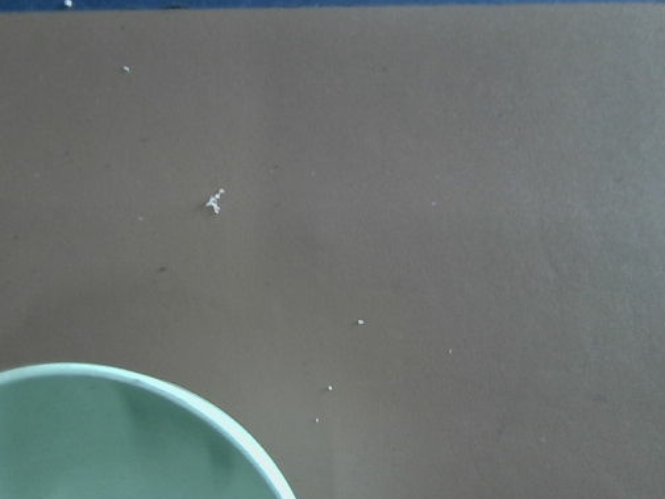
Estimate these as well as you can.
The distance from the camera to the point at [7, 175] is 220 mm.
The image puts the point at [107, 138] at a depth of 219 mm.
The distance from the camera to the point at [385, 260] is 209 mm.
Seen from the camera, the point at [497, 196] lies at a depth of 209 mm.
